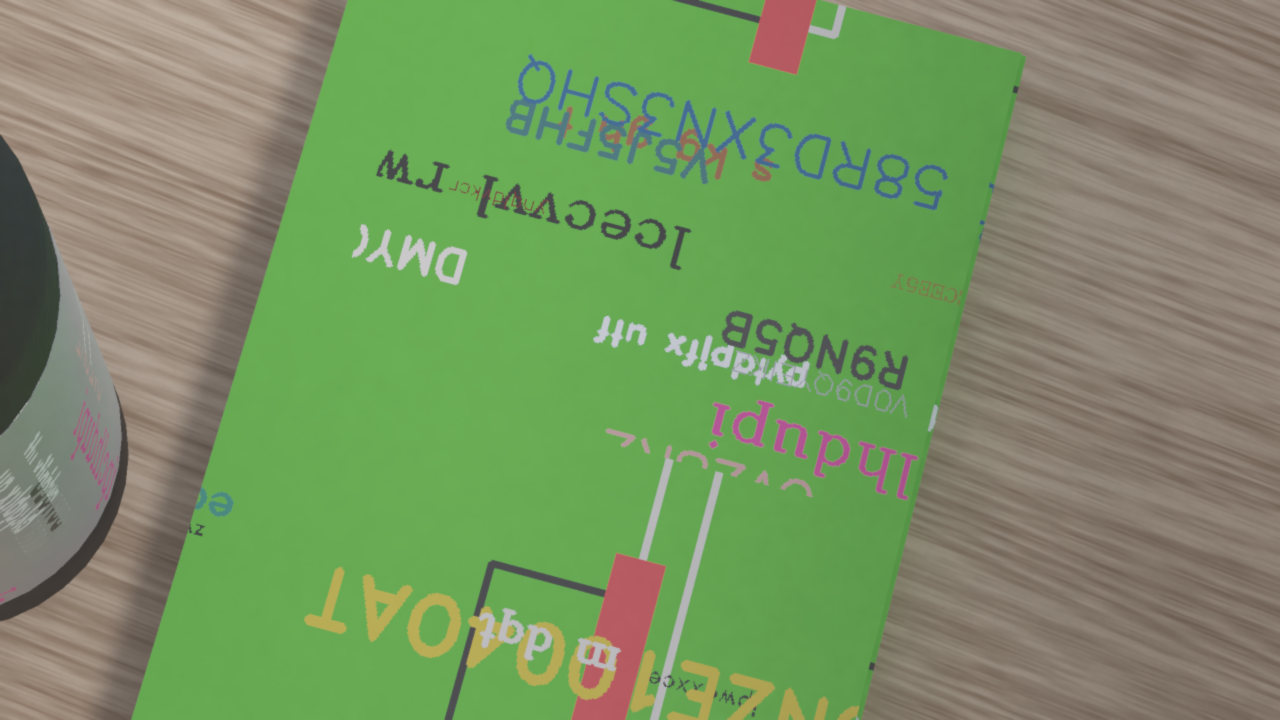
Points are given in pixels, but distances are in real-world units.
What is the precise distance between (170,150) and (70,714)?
10.8 cm

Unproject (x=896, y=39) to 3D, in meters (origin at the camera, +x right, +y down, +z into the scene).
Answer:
(0.048, -0.059, 0.665)

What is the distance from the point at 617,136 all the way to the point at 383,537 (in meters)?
0.086

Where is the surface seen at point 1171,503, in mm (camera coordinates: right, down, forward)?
(99, 27, 666)

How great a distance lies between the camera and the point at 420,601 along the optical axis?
2.085 feet

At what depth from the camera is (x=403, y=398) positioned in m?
0.644

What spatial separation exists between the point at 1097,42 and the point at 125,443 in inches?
7.86

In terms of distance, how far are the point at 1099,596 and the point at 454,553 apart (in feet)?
0.395

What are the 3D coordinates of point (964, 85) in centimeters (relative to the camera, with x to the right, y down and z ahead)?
(6.0, -5.1, 66.3)

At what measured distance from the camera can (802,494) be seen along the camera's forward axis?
2.111 feet

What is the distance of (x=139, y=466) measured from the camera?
659 millimetres

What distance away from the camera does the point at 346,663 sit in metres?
0.632

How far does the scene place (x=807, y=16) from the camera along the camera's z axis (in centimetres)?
66.5

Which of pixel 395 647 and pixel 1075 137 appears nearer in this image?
pixel 395 647

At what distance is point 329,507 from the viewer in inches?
25.15

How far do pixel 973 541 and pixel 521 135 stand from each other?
11.2 cm

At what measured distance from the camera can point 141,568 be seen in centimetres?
65.4

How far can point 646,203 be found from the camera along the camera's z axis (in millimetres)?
655

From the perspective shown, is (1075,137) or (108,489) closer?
(108,489)

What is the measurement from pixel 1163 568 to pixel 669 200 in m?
0.114
